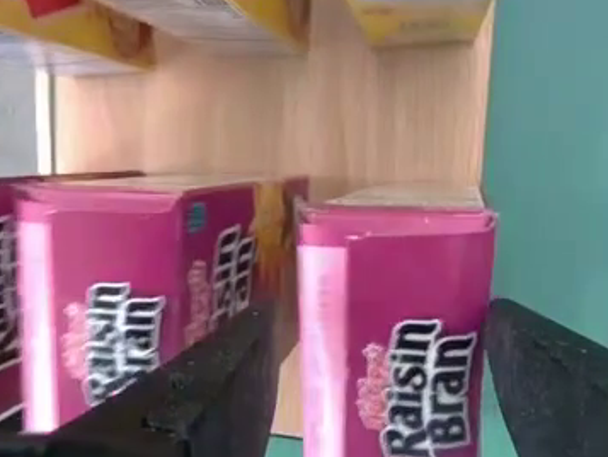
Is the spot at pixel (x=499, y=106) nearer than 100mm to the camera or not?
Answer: no
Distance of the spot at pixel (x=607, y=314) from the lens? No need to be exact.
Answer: 254mm
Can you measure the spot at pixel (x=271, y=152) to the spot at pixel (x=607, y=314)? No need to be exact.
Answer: 175mm
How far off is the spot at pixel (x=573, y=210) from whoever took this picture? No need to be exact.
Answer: 253mm
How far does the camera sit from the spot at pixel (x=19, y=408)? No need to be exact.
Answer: 181mm
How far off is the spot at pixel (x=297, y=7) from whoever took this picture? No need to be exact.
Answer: 209mm
